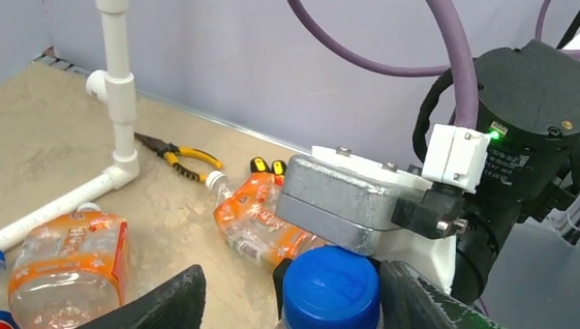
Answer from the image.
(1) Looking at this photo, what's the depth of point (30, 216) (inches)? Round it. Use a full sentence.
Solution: From where the picture was taken, point (30, 216) is about 23 in away.
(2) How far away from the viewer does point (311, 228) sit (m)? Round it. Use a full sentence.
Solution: Along the camera's viewing axis, point (311, 228) is 0.15 m out.
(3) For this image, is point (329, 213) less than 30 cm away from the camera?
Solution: Yep
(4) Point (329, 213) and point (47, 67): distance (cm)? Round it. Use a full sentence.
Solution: As the crow flies, point (329, 213) to point (47, 67) is 87 cm.
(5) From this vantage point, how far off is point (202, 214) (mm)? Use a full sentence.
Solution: Measured from the camera, point (202, 214) is 657 mm away.
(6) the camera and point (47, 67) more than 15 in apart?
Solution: Yep
